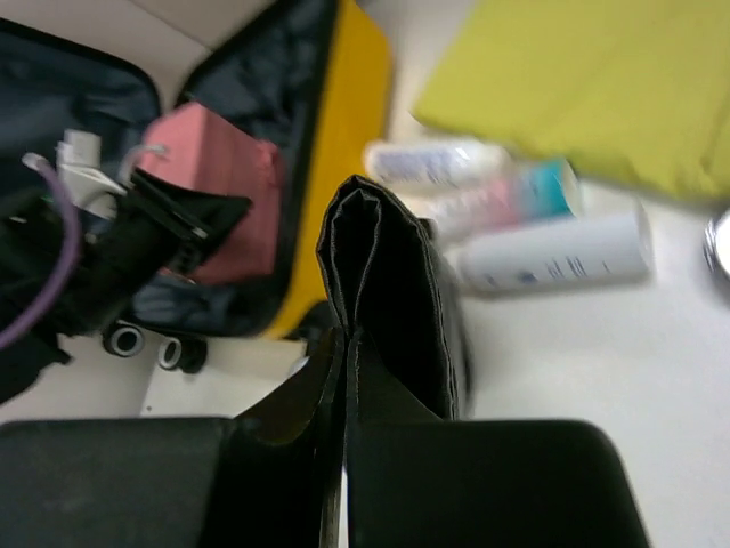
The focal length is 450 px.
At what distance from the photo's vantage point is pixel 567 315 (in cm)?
32.5

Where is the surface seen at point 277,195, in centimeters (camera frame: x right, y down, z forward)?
(-11.3, -10.3, 57.0)

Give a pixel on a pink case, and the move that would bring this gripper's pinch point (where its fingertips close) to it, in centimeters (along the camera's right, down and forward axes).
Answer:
(222,183), offset (-16.0, -12.7, 36.7)

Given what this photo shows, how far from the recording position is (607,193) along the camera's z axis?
32.8cm

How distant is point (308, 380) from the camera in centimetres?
9.6

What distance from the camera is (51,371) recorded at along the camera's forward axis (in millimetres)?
726

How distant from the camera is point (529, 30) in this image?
15.22 inches

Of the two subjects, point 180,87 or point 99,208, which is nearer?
point 99,208

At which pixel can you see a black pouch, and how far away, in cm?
(387, 274), 15.0 cm

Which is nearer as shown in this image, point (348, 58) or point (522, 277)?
point (522, 277)

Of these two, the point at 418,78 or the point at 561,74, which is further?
the point at 418,78

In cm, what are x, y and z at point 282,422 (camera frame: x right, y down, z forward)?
(-1.4, 2.4, 7.3)

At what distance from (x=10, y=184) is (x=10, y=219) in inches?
17.76

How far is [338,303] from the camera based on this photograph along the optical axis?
0.461ft

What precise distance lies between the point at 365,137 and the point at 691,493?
39.6 cm

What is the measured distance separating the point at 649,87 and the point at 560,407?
0.748ft

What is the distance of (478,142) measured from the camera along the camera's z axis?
38.3 cm

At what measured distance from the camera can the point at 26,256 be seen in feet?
1.063

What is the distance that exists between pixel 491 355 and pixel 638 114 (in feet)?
0.660
